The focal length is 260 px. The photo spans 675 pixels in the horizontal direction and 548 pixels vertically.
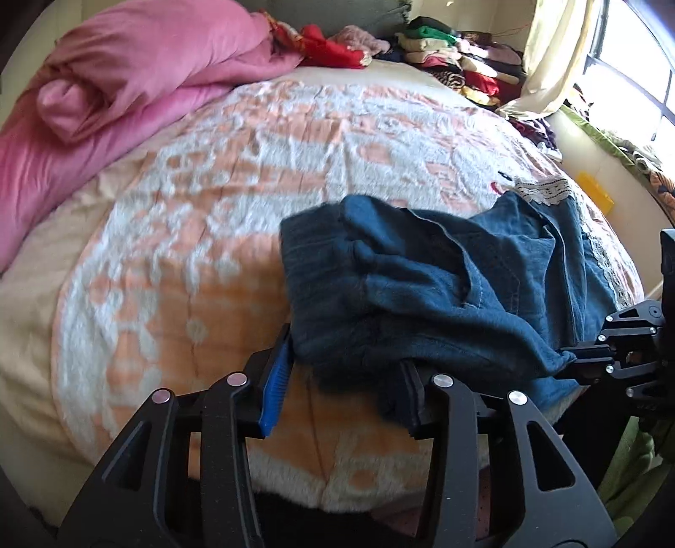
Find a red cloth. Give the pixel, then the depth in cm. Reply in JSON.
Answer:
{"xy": [334, 47], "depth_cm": 74.0}

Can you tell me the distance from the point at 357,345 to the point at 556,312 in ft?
0.688

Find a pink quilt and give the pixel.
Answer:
(126, 76)

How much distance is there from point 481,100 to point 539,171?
4.638 feet

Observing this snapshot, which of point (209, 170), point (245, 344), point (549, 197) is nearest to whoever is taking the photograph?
point (245, 344)

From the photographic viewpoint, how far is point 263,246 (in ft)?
0.622

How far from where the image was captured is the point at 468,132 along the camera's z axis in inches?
17.93

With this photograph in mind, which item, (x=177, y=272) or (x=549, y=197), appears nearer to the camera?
(x=177, y=272)

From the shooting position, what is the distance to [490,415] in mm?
60

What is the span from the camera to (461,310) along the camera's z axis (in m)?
0.105

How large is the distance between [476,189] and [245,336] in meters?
0.316

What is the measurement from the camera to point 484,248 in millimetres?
181

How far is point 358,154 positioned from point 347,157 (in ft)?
0.055

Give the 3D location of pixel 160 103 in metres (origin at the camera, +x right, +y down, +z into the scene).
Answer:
(-0.320, -0.299, 0.317)

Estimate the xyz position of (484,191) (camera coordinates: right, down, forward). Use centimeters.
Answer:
(19.8, -10.5, 29.8)

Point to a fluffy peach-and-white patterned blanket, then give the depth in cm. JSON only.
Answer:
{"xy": [254, 168], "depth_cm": 26.1}

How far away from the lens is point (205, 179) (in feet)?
0.801

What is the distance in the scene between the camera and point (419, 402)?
69 millimetres

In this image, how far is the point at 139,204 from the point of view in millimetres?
215

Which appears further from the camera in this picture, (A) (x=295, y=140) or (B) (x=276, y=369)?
(A) (x=295, y=140)
